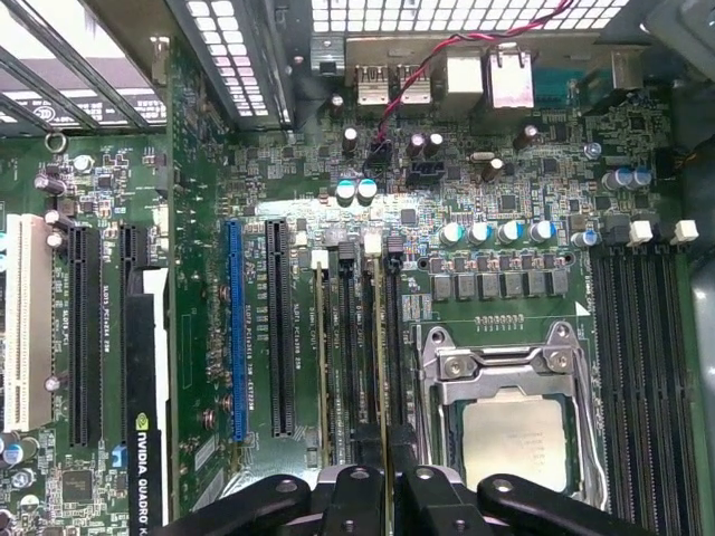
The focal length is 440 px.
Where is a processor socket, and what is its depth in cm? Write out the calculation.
Pixel: (509, 419)
Opposite edges: (418, 420), (592, 414)
Span in the image = √((592 - 418)² + (420 - 414)²) = 174 px
Actual span ≈ 7.6 cm
Depth = focal length × actual span / span in the image = 440 × 7.6 / 174 = 19.2 cm
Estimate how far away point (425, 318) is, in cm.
19.4
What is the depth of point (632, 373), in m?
0.191
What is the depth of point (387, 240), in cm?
17.9
